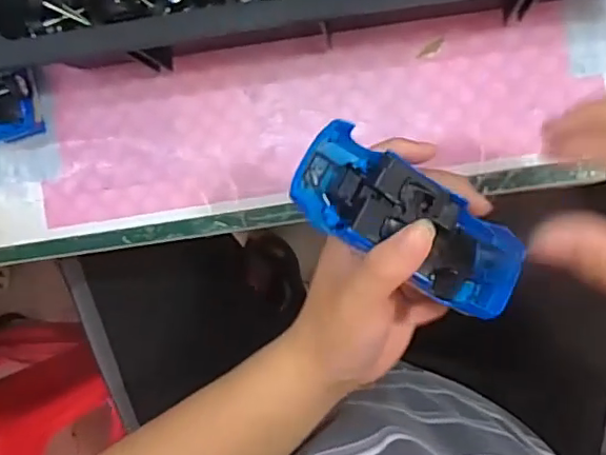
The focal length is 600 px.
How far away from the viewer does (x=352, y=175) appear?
320mm

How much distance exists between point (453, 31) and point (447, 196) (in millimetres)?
173

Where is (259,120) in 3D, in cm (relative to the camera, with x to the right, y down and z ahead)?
(-3.4, -8.1, 45.9)

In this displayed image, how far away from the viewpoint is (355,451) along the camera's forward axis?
0.369 meters

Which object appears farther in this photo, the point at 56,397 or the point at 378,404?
the point at 56,397

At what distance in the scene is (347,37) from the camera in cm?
44.5

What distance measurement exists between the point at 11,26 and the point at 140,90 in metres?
0.105

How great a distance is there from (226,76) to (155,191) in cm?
10.5

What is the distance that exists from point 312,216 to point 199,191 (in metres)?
0.174

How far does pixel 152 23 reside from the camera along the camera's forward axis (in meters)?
0.408

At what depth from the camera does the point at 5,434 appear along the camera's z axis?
2.601ft

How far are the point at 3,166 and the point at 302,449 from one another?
1.096ft

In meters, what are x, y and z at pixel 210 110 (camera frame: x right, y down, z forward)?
(-0.072, -0.091, 0.467)

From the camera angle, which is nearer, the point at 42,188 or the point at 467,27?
the point at 467,27

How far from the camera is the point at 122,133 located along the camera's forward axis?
477mm

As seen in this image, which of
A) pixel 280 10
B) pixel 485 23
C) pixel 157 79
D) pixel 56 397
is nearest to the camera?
pixel 280 10

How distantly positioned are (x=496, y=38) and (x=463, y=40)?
22 mm

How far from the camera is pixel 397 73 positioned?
44.6 centimetres

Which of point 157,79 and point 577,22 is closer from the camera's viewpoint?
point 577,22

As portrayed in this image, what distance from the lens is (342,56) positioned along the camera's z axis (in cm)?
44.7

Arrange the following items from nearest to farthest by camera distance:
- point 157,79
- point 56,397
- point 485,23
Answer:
point 485,23 → point 157,79 → point 56,397

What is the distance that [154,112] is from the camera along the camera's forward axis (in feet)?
1.554

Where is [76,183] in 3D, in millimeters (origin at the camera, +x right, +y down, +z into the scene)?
(-185, -36, 482)
